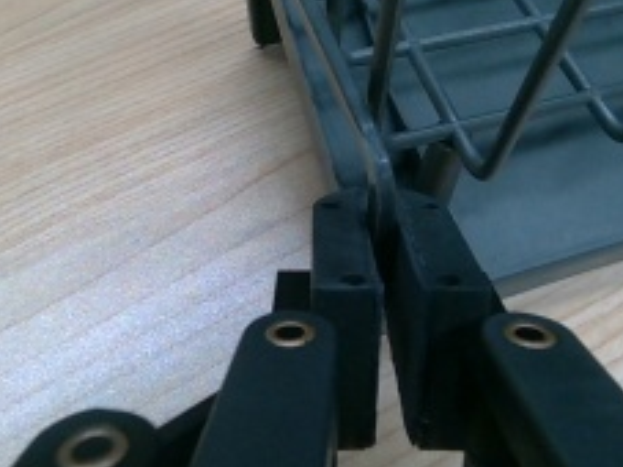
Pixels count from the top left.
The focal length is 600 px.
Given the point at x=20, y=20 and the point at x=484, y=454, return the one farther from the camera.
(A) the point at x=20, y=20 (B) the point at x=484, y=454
(A)
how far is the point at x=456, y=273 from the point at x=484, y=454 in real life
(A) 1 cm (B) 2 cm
(B)
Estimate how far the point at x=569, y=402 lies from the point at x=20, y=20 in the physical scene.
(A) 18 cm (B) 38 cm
(A)
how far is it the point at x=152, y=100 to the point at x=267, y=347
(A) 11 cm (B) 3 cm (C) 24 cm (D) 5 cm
(A)
